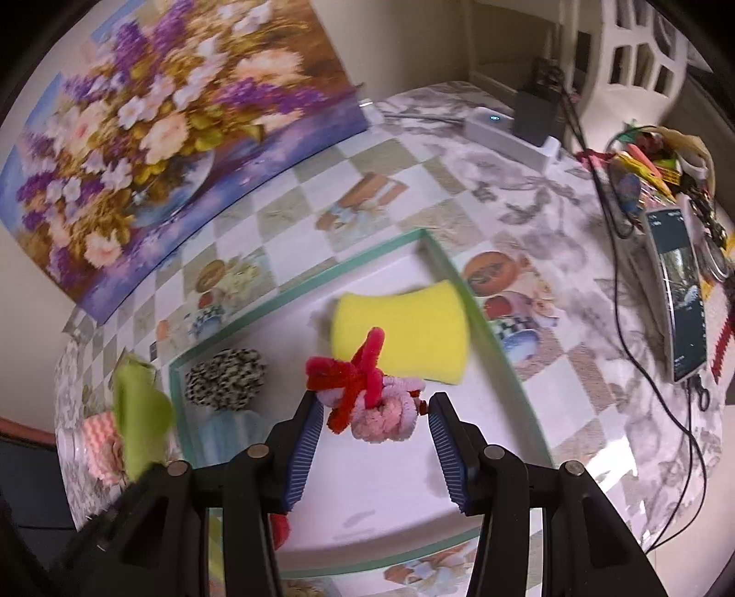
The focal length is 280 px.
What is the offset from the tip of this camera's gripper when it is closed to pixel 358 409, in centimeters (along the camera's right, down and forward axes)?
(-0.7, -0.1, -1.6)

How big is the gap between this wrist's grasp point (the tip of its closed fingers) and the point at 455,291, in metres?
0.106

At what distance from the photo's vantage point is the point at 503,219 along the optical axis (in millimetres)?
240

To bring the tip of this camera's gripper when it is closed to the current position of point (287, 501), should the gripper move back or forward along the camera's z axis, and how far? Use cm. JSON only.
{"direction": "back", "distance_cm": 6.6}

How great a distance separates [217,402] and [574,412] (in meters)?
0.300

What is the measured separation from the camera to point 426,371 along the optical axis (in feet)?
0.610

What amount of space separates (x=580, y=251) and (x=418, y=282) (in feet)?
0.547

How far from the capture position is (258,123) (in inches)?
10.58

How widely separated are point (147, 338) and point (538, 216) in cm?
50.8

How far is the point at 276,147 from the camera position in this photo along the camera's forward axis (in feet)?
0.992

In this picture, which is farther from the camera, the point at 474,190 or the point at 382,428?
the point at 474,190

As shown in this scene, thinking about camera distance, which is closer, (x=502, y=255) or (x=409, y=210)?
(x=502, y=255)

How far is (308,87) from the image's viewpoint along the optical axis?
0.836ft

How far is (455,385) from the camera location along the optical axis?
0.606 ft

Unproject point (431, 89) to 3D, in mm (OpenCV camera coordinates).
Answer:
(96, -384, 337)

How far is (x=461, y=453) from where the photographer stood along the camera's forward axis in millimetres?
76

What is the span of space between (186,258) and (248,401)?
24.0cm

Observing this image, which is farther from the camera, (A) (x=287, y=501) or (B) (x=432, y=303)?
(B) (x=432, y=303)

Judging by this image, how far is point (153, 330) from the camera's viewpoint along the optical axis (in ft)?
1.007

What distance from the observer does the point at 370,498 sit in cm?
19.1

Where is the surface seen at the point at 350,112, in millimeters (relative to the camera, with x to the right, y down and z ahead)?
(-29, -280, 298)

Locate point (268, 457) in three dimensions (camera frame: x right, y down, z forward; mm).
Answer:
(-31, 40, 73)

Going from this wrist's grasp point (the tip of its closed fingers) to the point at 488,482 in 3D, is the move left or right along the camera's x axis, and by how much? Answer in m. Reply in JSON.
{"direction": "right", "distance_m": 0.032}

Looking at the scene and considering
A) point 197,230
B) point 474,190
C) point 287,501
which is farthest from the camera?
point 197,230

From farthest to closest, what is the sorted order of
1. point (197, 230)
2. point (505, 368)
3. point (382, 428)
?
point (197, 230), point (505, 368), point (382, 428)

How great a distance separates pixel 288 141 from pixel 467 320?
0.313 m

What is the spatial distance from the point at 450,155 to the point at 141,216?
425 millimetres
